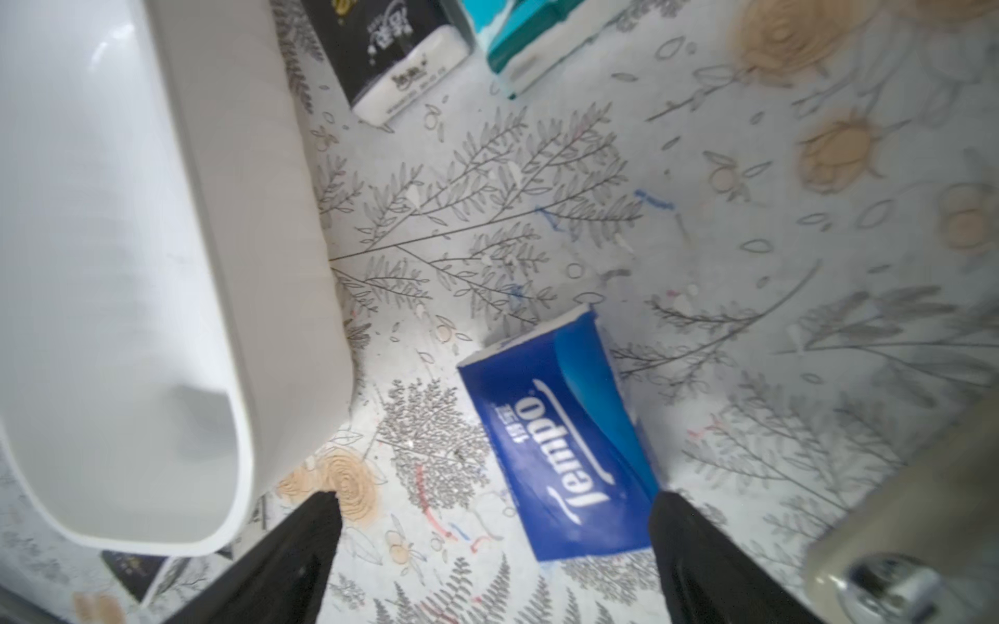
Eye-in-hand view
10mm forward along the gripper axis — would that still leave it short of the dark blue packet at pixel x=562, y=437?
yes
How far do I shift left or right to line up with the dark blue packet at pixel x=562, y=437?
21mm right
